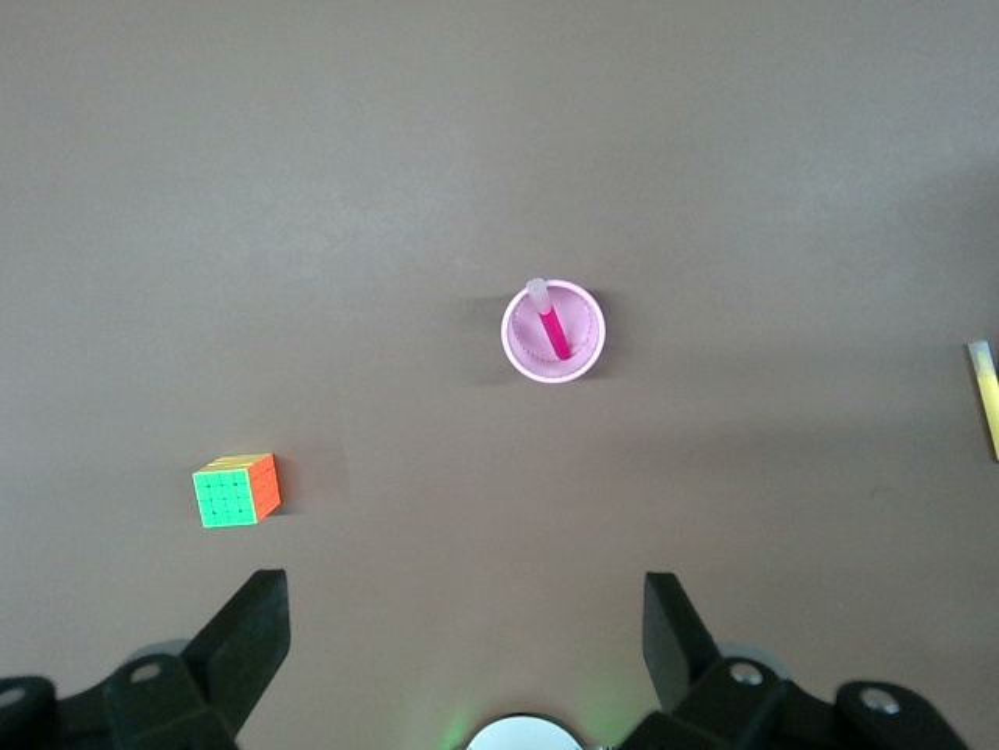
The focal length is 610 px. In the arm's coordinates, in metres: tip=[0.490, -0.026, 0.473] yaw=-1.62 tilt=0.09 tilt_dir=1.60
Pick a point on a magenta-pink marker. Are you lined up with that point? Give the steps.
Magenta-pink marker: at (550, 325)
Going straight down, the gripper lands at: (536, 397)
Gap right in the image ≈ 0.016 m
Gap up in the image ≈ 0.075 m
Image right, in the arm's axes = (cos(yaw), sin(yaw)) = (cos(-1.62), sin(-1.62)) = (-0.049, -0.999)
Image up, in the arm's axes = (-sin(yaw), cos(yaw)) = (0.999, -0.049)
Move = gap right · image right + gap up · image up = 0.016 · (-0.049, -0.999) + 0.075 · (0.999, -0.049) = (0.074, -0.020) m
Target = tip + move = (0.490, -0.026) + (0.074, -0.020) = (0.564, -0.046) m
Distance to move = √(0.074² + (-0.020)²) = 0.077 m
Lined up (within 0.02 m)? 0.077 ≥ 0.02, so no
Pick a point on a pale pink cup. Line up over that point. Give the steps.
Pale pink cup: at (583, 353)
Going straight down, the gripper lands at: (536, 397)
Gap right in the image ≈ 0.047 m
Gap up in the image ≈ 0.047 m
Image right, in the arm's axes = (cos(yaw), sin(yaw)) = (cos(-1.62), sin(-1.62)) = (-0.049, -0.999)
Image up, in the arm's axes = (-sin(yaw), cos(yaw)) = (0.999, -0.049)
Move = gap right · image right + gap up · image up = 0.047 · (-0.049, -0.999) + 0.047 · (0.999, -0.049) = (0.045, -0.049) m
Target = tip + move = (0.490, -0.026) + (0.045, -0.049) = (0.535, -0.075) m
Distance to move = √(0.045² + (-0.049)²) = 0.067 m
Lined up before moving (within 0.02 m)? 0.067 ≥ 0.02, so no
